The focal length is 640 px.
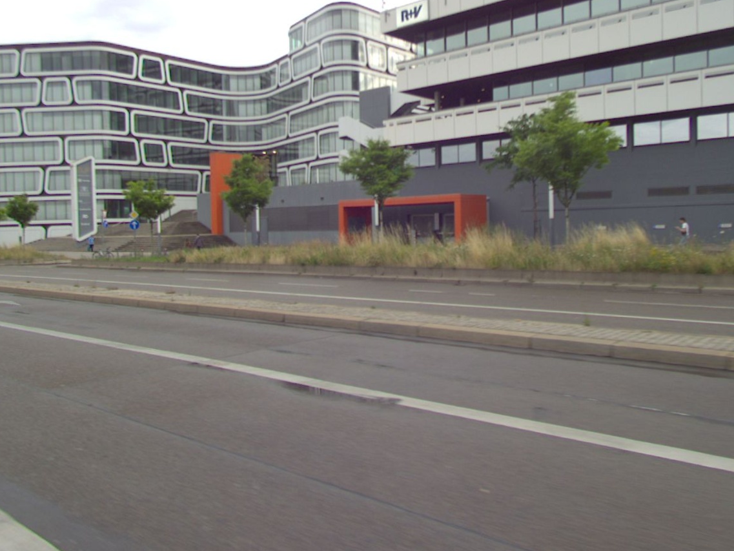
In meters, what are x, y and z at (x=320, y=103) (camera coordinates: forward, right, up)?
(77.24, -5.63, 20.30)

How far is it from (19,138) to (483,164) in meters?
63.5

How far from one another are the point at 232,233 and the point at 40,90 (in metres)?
33.9

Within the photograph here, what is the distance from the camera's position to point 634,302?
15.0 meters

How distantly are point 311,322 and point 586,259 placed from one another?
42.2 ft

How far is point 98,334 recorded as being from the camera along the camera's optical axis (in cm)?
1018

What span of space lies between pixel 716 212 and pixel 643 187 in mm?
4286

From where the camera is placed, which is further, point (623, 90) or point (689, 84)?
point (623, 90)

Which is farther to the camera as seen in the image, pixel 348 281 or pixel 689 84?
pixel 689 84

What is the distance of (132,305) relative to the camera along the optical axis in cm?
1464

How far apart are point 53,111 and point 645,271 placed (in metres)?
77.4

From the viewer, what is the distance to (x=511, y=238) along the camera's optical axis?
23932 millimetres

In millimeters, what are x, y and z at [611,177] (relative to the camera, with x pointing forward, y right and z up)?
(40148, 15373, 5983)

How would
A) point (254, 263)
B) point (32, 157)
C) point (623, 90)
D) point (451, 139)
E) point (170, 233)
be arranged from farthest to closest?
1. point (32, 157)
2. point (170, 233)
3. point (451, 139)
4. point (623, 90)
5. point (254, 263)

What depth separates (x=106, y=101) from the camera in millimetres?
77642

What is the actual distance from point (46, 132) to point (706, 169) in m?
72.5

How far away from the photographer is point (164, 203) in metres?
41.5

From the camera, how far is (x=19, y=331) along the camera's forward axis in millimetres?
10668

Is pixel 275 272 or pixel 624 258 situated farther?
pixel 275 272

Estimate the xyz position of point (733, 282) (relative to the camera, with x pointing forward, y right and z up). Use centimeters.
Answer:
(1734, 984, -18)

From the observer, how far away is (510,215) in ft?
147

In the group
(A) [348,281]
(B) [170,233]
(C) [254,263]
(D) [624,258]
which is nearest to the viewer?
(D) [624,258]

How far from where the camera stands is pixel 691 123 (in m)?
36.9
